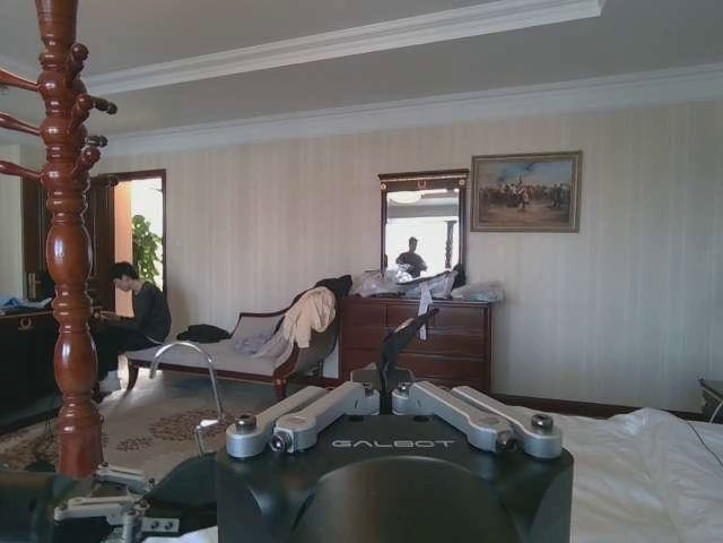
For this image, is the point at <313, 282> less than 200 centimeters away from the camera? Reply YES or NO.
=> NO
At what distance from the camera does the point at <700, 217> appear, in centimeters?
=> ~310.3 centimeters
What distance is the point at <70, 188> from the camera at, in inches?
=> ~36.5 inches
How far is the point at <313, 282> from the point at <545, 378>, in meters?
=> ~2.138 meters
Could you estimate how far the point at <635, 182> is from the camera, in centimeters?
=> ~323.4 centimeters
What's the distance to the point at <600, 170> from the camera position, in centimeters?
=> ~331.0 centimeters
